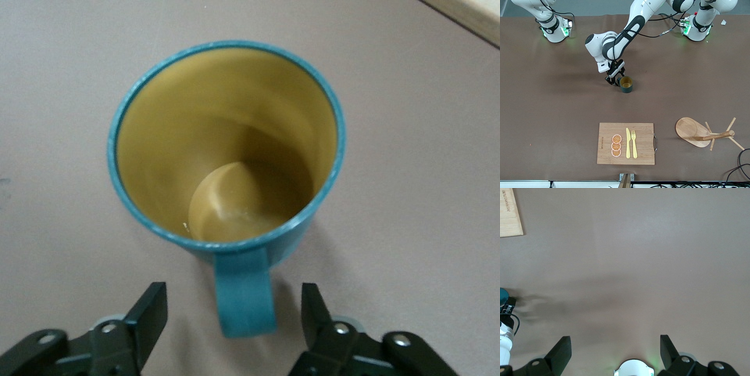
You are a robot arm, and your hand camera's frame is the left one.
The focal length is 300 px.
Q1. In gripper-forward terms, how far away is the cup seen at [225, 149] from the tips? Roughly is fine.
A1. About 3 cm

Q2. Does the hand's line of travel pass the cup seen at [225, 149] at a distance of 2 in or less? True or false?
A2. False

